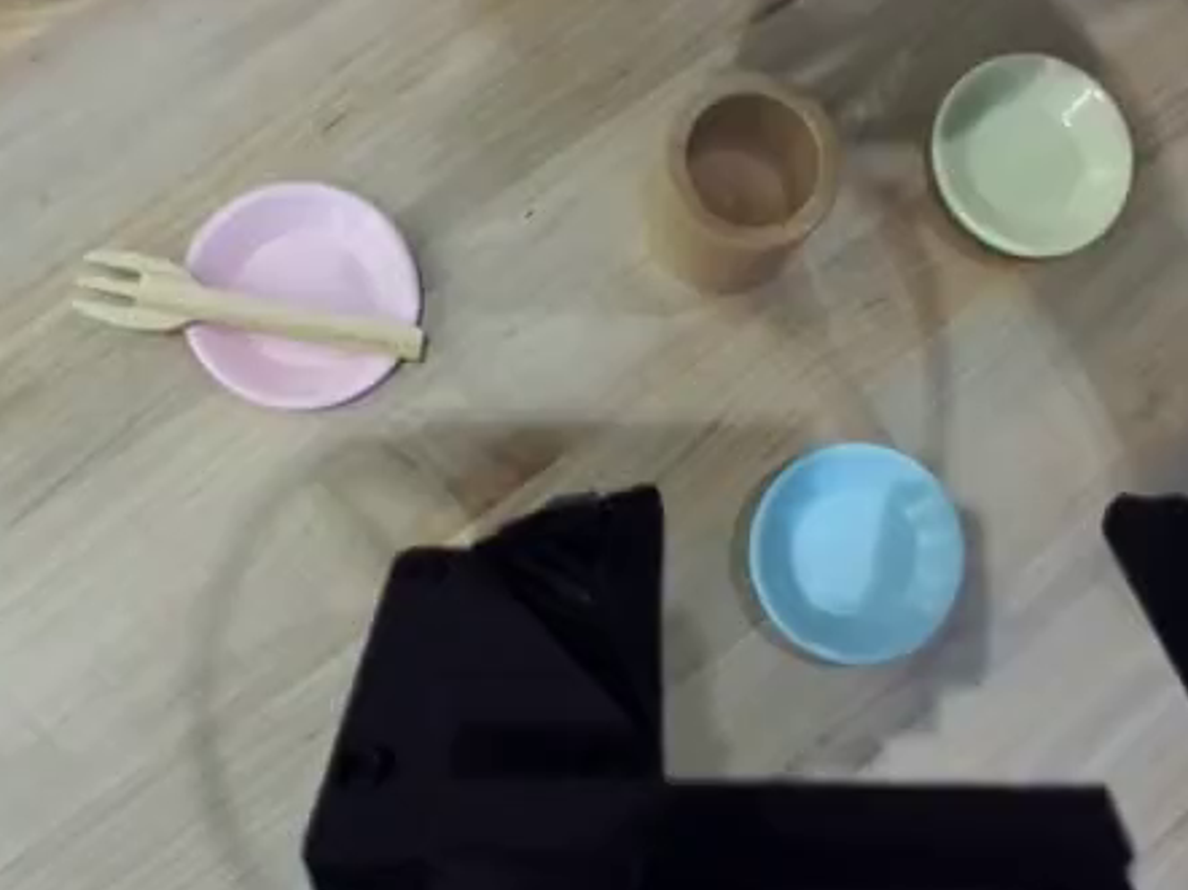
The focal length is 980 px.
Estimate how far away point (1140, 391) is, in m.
0.382
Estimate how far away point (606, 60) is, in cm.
36.7
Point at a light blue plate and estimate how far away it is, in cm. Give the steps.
Pixel: (853, 552)
Edge pixels: (854, 445), (854, 665)
Apparent size = 665 − 445 = 220 px
True size ≈ 7.8 cm
Depth = focal length × true size ÷ apparent size = 980 × 7.8 ÷ 220 = 34.7 cm
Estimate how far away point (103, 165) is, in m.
0.342
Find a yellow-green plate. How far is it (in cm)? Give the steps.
Pixel: (1036, 154)
Edge pixels: (928, 157), (1132, 157)
Apparent size = 1132 − 928 = 204 px
True size ≈ 8.1 cm
Depth = focal length × true size ÷ apparent size = 980 × 8.1 ÷ 204 = 38.9 cm
